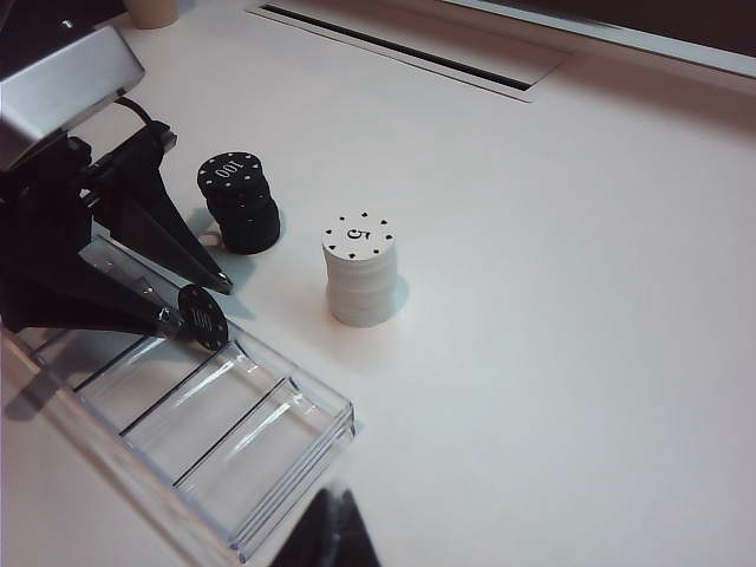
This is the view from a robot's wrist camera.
> Need to know: does aligning with the chip near (202, 319) require a leftward move of the jaws? Answer in JSON.
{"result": true}
> Given the gripper's current pointing direction, how far ahead of the fingertips is the chip near (202, 319) in inches? Answer in JSON.
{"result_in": 6.5}
